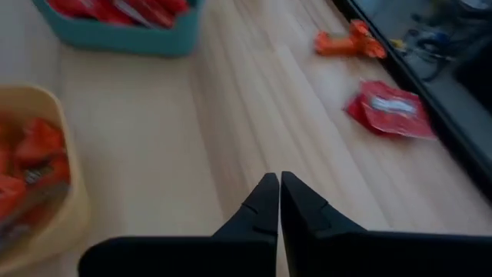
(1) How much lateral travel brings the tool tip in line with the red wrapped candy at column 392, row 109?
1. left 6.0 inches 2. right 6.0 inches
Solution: 2.
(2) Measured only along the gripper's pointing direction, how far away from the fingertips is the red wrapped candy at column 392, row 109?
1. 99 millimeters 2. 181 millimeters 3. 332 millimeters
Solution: 2.
